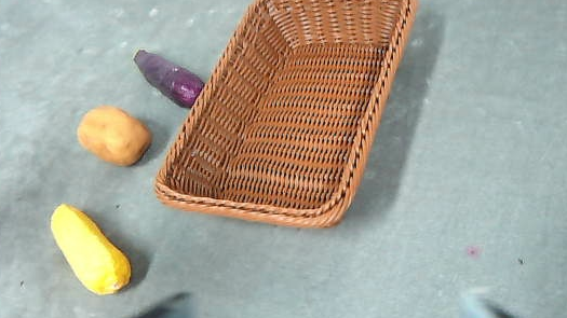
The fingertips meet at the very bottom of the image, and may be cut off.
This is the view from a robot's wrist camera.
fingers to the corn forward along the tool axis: 0.292 metres
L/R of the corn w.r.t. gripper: left
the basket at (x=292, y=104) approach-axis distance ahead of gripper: 0.414 metres
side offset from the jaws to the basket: 0.048 metres to the left
